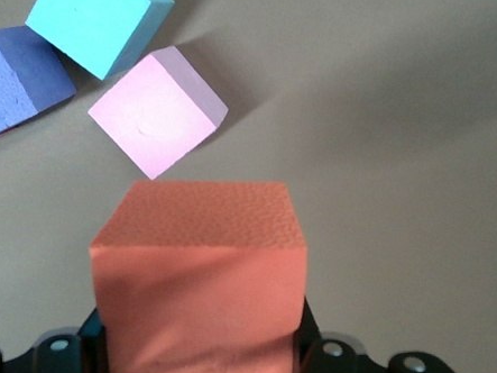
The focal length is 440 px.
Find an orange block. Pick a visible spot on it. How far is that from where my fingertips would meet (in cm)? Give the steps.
Where the fingertips would meet: at (206, 321), depth ≈ 16.4 cm
Orange block: at (199, 263), depth ≈ 12.0 cm
Ahead = object depth - fingertip depth = 12.0 - 16.4 = -4.4 cm
Right of the fingertips ≈ 0.1 cm
Down from the fingertips ≈ -3.3 cm
Straight-line distance = √(ahead² + right² + down²) = √((-4.4)² + 0.1² + (-3.3)²) = 5.5 cm
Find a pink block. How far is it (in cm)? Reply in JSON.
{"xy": [160, 109], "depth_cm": 27.8}
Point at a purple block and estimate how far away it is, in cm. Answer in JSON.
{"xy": [7, 75], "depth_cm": 28.0}
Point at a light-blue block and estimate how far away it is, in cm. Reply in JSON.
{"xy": [97, 8], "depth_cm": 26.0}
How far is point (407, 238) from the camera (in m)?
0.35
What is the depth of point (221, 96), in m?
0.33
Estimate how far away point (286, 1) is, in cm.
30.5
